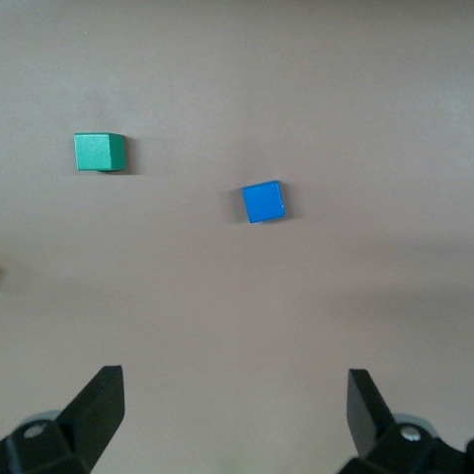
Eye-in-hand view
[request] If the green block at [99, 150] were slid straight toward the blue block at [264, 197], would it move left or right across the image?
[reply] right
[request] If the right half of the photo were blacked out, could you still see the green block at [99, 150]?
[reply] yes
